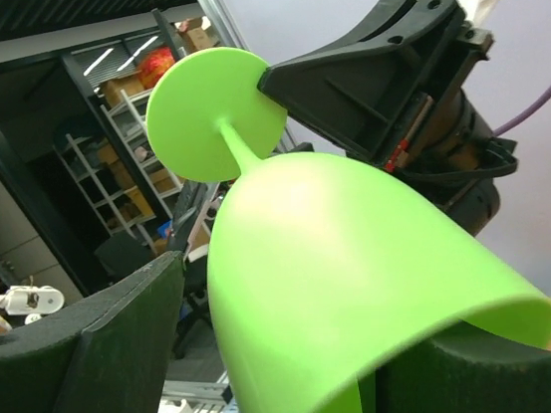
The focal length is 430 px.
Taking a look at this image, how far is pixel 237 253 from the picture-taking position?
0.374 ft

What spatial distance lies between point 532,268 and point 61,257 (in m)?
3.857

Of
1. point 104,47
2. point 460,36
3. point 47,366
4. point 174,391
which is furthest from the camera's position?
point 104,47

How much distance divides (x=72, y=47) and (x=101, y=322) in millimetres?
4768

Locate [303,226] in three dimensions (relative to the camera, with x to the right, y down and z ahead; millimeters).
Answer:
(7, 5, 104)

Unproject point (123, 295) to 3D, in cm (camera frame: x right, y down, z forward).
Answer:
(-3.6, 2.1, 10.1)

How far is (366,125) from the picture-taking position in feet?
0.813

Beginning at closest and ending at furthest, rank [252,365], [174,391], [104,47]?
[252,365]
[174,391]
[104,47]

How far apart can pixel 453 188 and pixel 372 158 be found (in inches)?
4.45

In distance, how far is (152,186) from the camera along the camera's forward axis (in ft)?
14.509

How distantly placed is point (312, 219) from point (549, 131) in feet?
2.140

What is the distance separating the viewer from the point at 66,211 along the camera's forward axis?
4.326m

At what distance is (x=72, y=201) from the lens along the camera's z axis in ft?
14.461

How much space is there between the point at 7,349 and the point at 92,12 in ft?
15.725

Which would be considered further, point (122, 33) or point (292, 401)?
point (122, 33)

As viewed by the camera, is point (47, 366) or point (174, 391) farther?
point (174, 391)

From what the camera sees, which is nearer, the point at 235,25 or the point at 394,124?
the point at 394,124

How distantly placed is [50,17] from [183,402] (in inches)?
156.50

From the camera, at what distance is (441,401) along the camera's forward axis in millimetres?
62

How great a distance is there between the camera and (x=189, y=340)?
3047 millimetres

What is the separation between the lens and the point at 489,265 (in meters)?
0.090

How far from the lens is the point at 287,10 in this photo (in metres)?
0.730

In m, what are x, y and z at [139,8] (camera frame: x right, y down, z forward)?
(-1.446, -2.118, 4.559)
